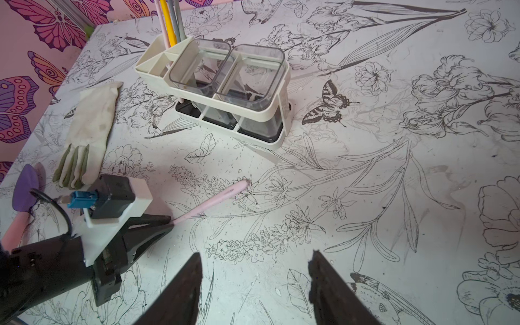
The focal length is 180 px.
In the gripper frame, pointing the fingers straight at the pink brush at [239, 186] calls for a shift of 0.03 m left and 0.08 m down.
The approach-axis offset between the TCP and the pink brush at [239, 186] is 0.18 m.
